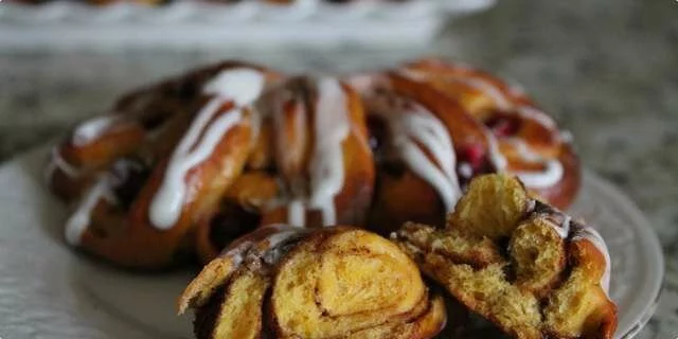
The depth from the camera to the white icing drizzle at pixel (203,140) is fifty-nine centimetres.
